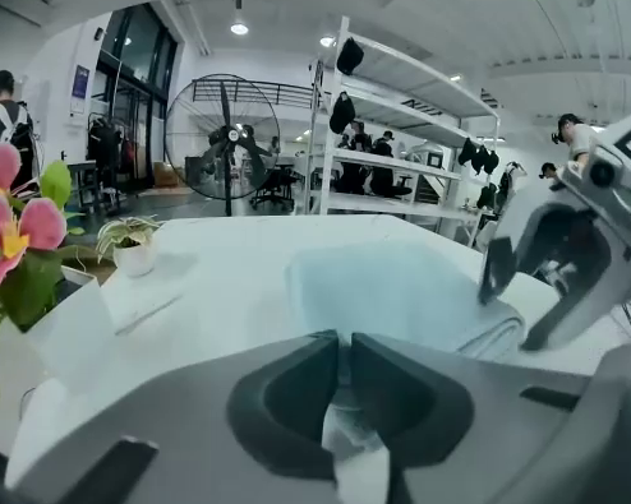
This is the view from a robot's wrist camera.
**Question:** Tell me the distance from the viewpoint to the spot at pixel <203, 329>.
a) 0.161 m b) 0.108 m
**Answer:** a

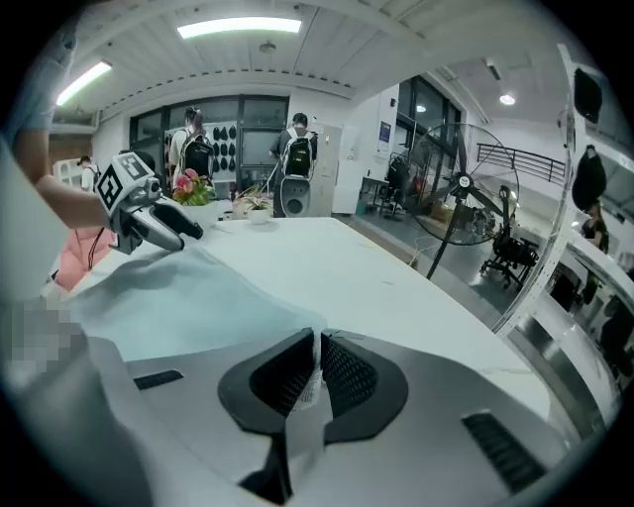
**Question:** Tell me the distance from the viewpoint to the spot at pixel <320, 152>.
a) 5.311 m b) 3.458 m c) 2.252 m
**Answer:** c

